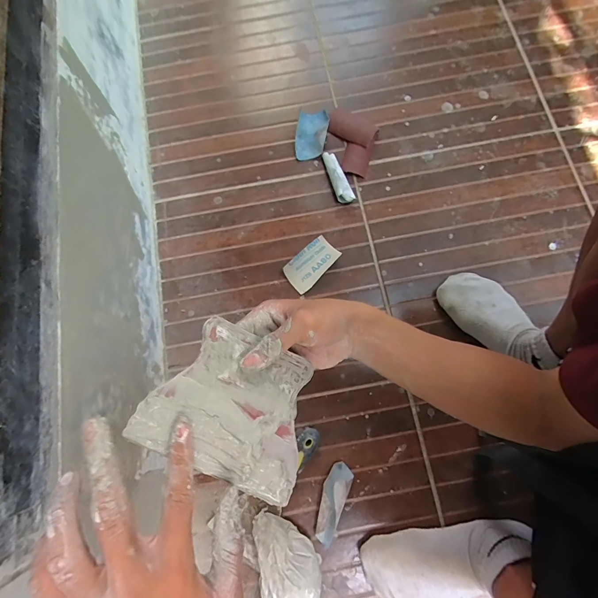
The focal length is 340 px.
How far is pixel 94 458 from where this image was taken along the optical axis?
18.7 cm

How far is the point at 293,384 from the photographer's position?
0.285 metres

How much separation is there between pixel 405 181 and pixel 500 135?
20.4 cm

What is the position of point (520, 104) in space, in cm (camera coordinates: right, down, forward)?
(42.6, -37.4, 65.5)

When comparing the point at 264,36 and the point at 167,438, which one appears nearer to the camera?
the point at 167,438

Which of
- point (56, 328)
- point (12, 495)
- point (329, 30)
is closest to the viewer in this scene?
point (12, 495)

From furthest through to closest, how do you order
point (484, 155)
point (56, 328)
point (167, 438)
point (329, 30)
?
point (329, 30) → point (484, 155) → point (56, 328) → point (167, 438)

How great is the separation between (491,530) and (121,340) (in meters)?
0.546

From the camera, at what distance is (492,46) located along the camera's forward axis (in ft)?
2.281

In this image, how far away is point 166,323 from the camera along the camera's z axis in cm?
58.5

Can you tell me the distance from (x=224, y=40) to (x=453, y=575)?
1.023m

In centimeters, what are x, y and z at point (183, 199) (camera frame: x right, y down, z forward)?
(-21.9, -18.8, 64.4)

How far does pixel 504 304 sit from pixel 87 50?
75.0 centimetres

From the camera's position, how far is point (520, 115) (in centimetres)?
64.9

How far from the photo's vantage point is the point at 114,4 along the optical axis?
25.35 inches

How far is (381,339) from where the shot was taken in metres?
0.317

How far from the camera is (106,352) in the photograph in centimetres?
41.5

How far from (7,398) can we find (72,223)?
0.213 meters

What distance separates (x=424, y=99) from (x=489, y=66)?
15.5cm

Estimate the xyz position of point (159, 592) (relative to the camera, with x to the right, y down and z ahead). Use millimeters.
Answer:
(-76, 159, 185)

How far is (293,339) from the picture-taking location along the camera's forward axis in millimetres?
273

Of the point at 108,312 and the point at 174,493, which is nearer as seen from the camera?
the point at 174,493

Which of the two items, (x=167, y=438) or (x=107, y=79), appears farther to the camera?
(x=107, y=79)
